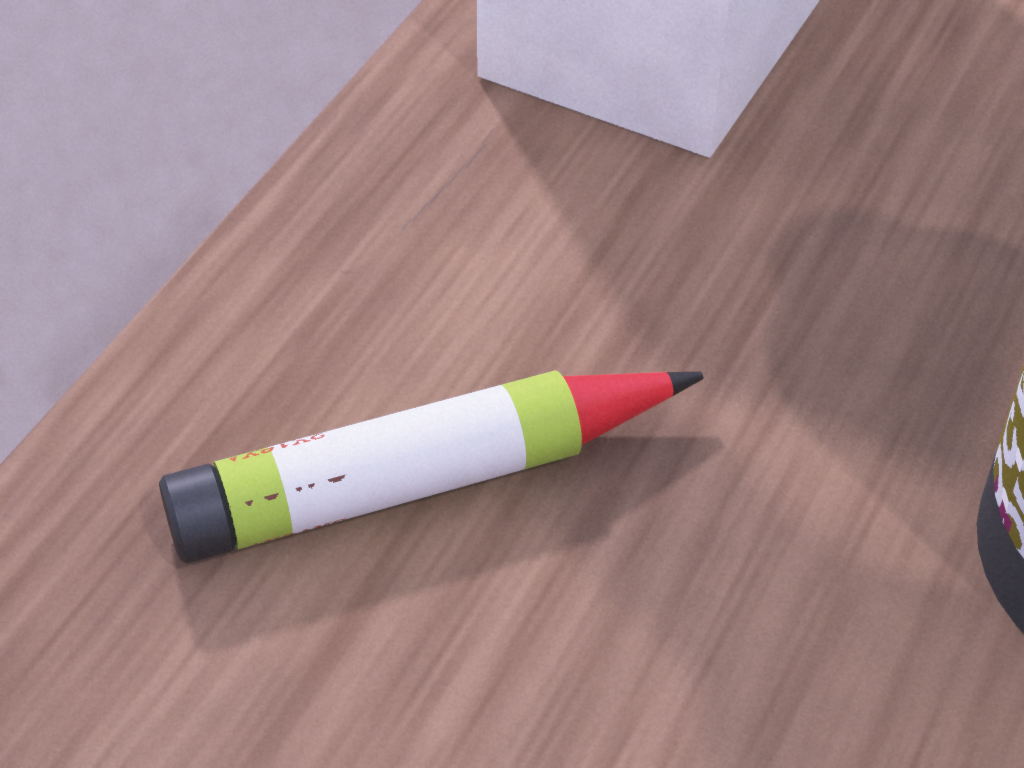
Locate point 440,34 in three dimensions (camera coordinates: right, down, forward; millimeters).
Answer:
(-16, -78, 416)

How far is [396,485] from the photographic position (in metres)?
0.318

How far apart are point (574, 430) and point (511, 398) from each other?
0.041ft

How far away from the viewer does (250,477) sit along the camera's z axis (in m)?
0.312

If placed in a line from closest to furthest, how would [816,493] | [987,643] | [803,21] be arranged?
[987,643]
[816,493]
[803,21]

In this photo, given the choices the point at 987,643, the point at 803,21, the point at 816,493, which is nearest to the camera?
the point at 987,643

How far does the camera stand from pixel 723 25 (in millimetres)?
363

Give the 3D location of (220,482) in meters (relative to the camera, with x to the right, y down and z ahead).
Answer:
(-0.049, 0.017, 0.312)

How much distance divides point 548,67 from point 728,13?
47mm

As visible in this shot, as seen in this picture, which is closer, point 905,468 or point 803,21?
point 905,468

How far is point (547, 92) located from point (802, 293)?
2.96 inches

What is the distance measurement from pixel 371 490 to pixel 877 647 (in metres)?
0.089

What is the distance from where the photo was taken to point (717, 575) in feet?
1.045

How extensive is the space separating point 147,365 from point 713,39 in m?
0.127

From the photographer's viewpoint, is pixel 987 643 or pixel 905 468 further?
pixel 905 468

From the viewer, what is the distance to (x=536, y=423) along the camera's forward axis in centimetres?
32.3

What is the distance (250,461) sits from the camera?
315 mm

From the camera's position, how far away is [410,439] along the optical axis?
0.318 metres

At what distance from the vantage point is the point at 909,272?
36.8cm

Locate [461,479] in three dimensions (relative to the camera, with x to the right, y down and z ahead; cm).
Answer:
(-0.9, 1.7, 32.3)

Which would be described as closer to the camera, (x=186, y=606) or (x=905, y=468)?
(x=186, y=606)

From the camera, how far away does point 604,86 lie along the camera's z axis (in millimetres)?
389

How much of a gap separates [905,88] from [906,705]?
0.517 feet
